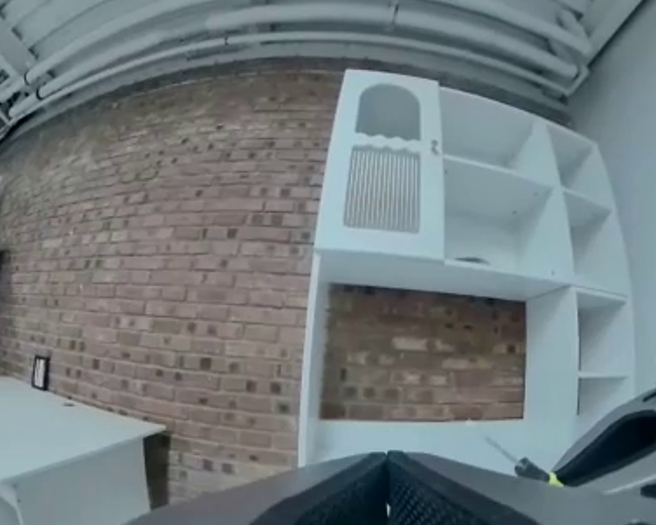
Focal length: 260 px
What's the distance between the surface at (x=524, y=175) and the surface at (x=145, y=260) (mm)? Roughly is fine.

1392

The surface at (x=395, y=136) is how far from the camera (mm)? Roughly is fine.

746

In terms of distance from the camera, does the surface at (x=145, y=260) exceed the surface at (x=171, y=354)?

Yes.

Are the camera and the surface at (x=198, y=259) separated by more than 2000mm?

No.

depth of the surface at (x=524, y=175)
I need it in mm. Roughly is fine.

688

Camera distance of the surface at (x=189, y=259) (mm)? Roughly is fine.

1010

